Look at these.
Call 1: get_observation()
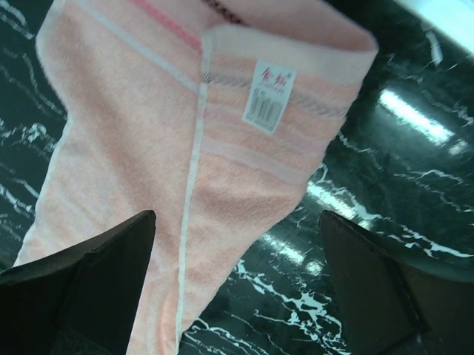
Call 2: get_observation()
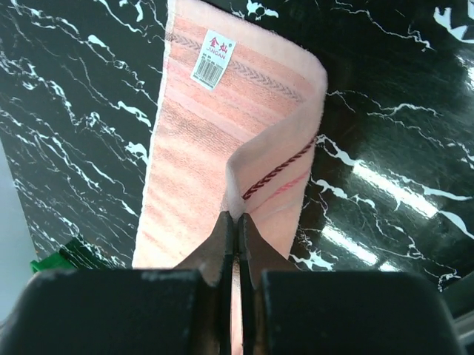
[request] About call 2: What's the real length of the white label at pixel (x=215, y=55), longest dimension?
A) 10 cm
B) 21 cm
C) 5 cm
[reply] C
